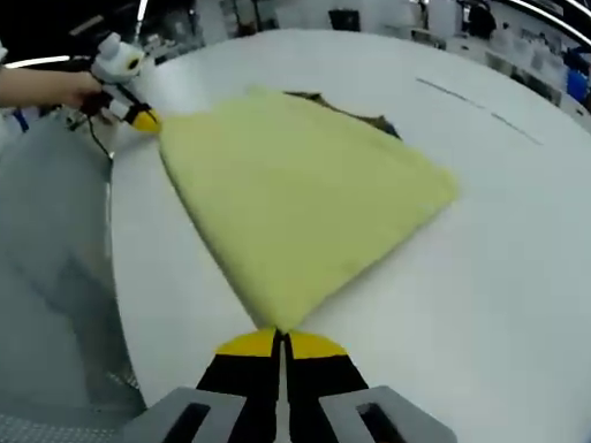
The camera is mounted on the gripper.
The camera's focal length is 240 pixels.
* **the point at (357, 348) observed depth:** 117 mm.
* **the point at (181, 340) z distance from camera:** 128 mm.
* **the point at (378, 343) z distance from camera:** 117 mm.
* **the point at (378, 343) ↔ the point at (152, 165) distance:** 314 mm.
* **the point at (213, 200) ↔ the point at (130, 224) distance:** 99 mm.
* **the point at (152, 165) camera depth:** 275 mm.
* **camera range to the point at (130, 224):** 204 mm.
